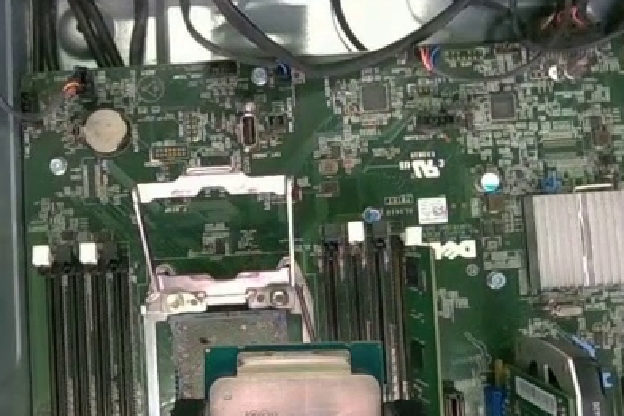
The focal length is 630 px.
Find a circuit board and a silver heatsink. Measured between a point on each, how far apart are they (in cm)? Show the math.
Circuit board: pixel (416, 162), depth ~ 28.5 cm
Silver heatsink: pixel (583, 234), depth ~ 27.2 cm
Offset in the image plane ~ 7.6 cm
Depth offset = 28.5 - 27.2 = 1.3 cm
Distance = sqrt(offset in the image plane**2 + depth offset**2) = sqrt(7.6**2 + 1.3**2) = 7.7 cm
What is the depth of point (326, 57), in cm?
29.1
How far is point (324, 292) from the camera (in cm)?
28.0
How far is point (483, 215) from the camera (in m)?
0.282
